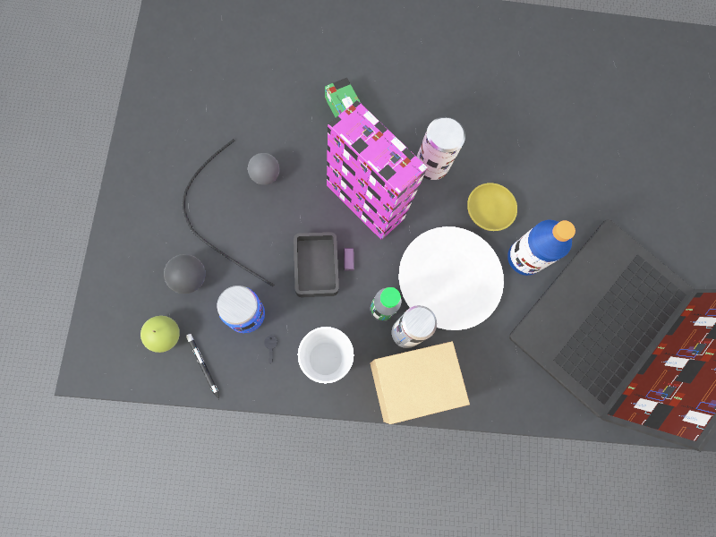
What's the camera depth reading for the cup at (325, 354)? Answer in metres. Round it.
=> 0.89
How much farther into the scene does the point at (98, 98) lie than the bowl at (492, 207)? Answer in metres. Round it.
=> 0.85
Is the distance from the camera to the point at (24, 473) smaller than the distance from the camera to the point at (476, 242)?
=> No.
Camera distance of the ball at (263, 168)? Answer in metres. Round it.
=> 0.91
How far is the point at (490, 318) from where the picture was taken? Answer in metres. Round it.
=> 0.93
Measure how far the point at (98, 98) and the bowl at (492, 207) are from each other. Answer in metres. Round it.
=> 1.52
in the picture how much farther away the point at (426, 113) is than the point at (389, 376)
Answer in metres. Round it.
=> 0.22
How far does the point at (180, 264) lie from the point of view of this shot? Answer in metres. Round it.
=> 0.85
